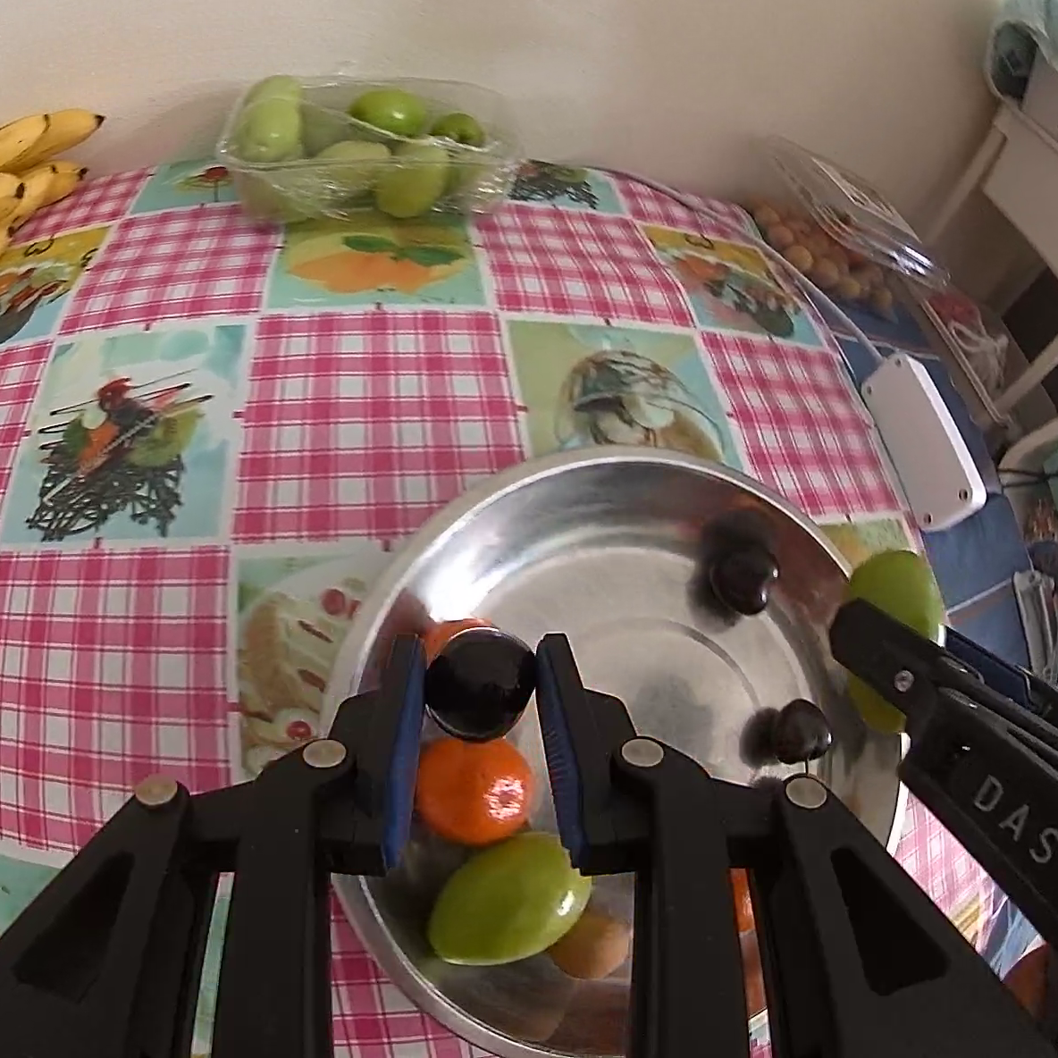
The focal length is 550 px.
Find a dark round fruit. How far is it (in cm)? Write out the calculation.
Pixel: (480, 685)
Edge pixels: (430, 659), (525, 707)
Apparent size = √((525 − 430)² + (707 − 659)²) = 106 px
True size ≈ 2.3 cm
Depth = focal length × true size ÷ apparent size = 550 × 2.3 ÷ 106 = 11.9 cm
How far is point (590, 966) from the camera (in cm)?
12.8
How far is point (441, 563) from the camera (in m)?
0.180
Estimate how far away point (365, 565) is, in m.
0.203
